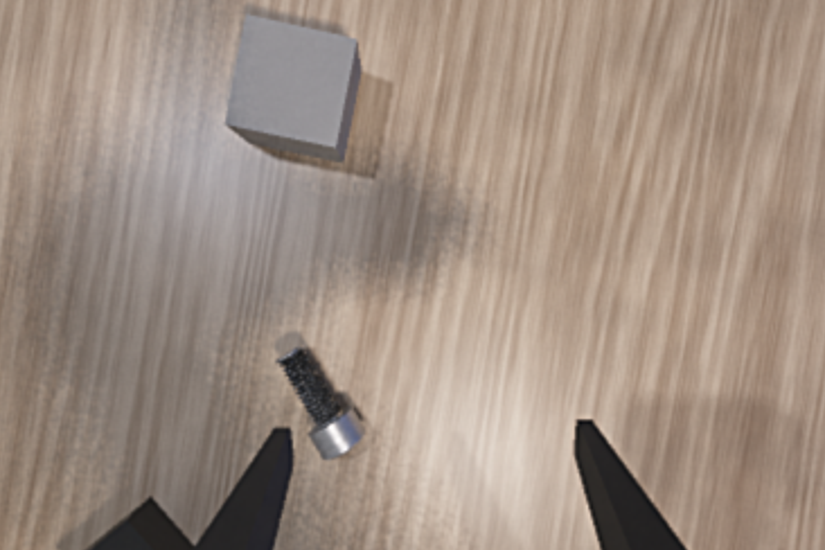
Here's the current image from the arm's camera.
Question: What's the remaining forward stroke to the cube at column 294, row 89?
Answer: 112 mm

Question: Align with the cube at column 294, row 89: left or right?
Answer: Left

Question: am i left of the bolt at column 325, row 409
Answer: No

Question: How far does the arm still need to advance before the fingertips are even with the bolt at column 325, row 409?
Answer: 91 mm

